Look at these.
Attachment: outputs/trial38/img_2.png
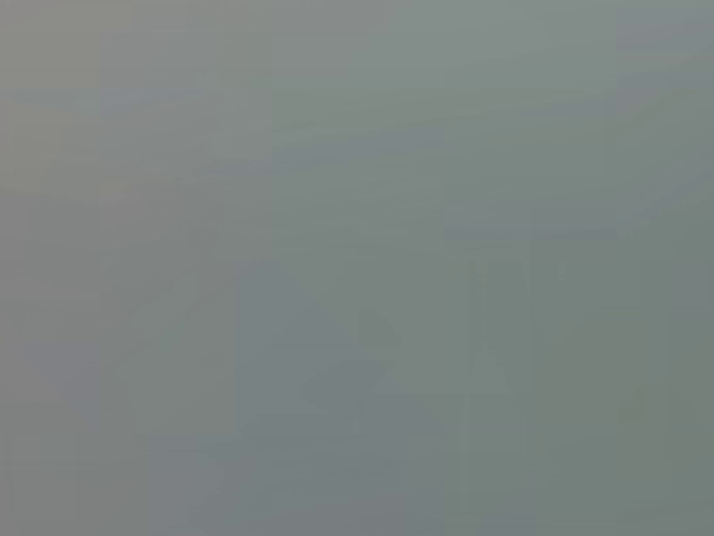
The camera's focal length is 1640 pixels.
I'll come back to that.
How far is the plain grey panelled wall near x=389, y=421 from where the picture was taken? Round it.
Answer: About 42 cm.
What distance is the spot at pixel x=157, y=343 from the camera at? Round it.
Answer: That's 43 cm.
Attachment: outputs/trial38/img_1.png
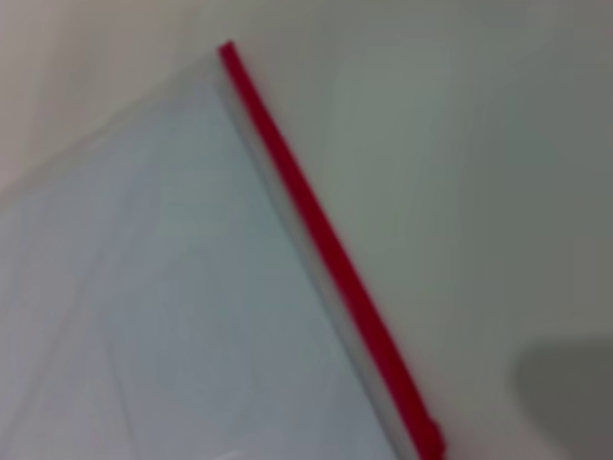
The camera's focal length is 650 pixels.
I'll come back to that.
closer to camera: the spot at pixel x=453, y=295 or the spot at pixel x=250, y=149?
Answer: That's the spot at pixel x=453, y=295.
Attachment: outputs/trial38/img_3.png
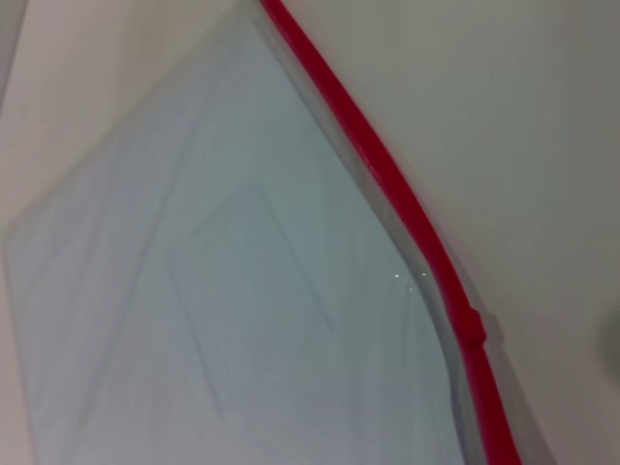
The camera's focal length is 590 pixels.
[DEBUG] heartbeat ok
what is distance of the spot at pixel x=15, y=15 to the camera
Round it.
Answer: Around 53 cm.
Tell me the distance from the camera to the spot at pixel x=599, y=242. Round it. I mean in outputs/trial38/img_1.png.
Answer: 26 cm from the camera.
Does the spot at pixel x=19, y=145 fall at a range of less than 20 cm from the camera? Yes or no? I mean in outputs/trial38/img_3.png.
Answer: no
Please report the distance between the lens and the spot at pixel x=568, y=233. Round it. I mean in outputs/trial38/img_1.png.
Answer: 26 cm or so.
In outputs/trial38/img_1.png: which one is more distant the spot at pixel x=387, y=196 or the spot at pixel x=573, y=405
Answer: The farther one is the spot at pixel x=387, y=196.
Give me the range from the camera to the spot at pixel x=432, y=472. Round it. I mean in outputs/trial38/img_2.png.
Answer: Estimated at 41 cm.
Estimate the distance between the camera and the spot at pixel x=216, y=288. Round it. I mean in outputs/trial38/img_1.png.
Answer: That's 32 cm.
